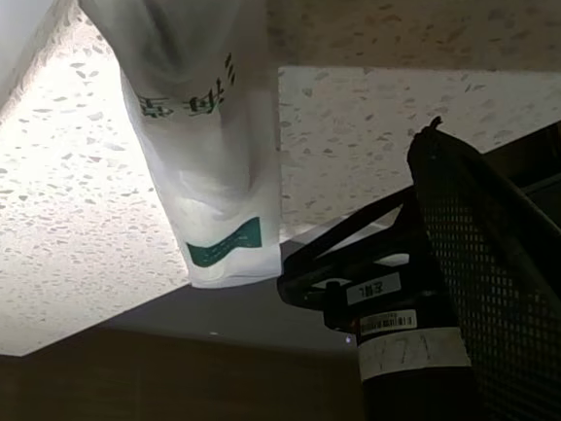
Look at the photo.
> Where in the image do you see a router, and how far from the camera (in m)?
not found
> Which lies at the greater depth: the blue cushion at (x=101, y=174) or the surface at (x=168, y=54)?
not in this picture
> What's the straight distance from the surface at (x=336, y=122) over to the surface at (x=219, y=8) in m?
0.074 meters
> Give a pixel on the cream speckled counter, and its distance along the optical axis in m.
(x=69, y=236), 0.246 meters
